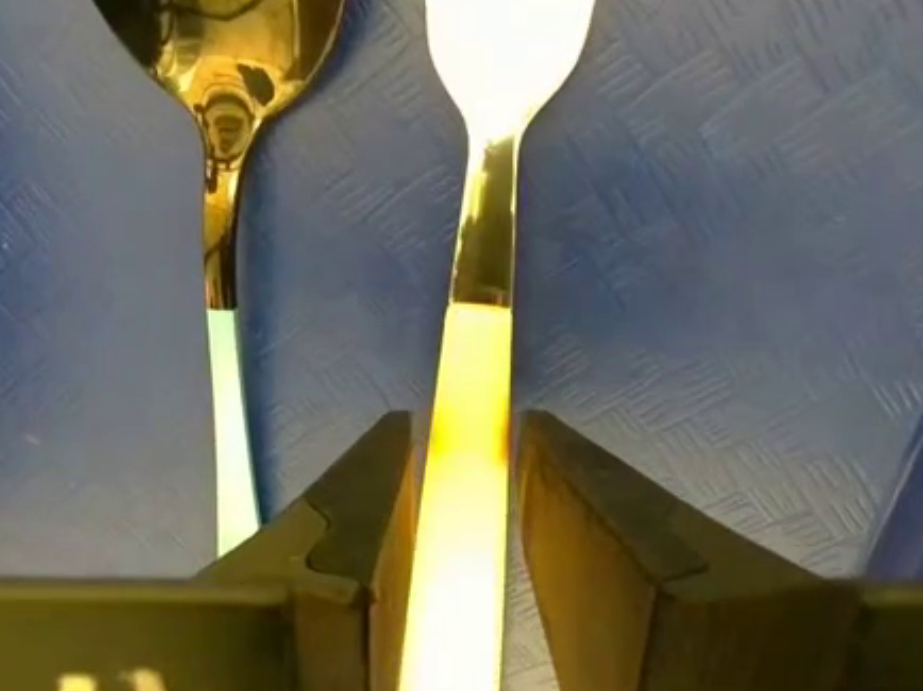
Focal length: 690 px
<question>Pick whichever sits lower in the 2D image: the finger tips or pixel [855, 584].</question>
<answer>Pixel [855, 584].</answer>
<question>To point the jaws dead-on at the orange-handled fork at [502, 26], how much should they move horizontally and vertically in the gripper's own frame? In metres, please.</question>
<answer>right: 0.005 / up: 0.061</answer>
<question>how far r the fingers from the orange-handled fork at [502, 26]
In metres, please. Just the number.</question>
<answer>0.062</answer>
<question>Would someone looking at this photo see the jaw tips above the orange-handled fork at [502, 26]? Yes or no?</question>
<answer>No.</answer>
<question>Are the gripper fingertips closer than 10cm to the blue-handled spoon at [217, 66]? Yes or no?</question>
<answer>Yes.</answer>
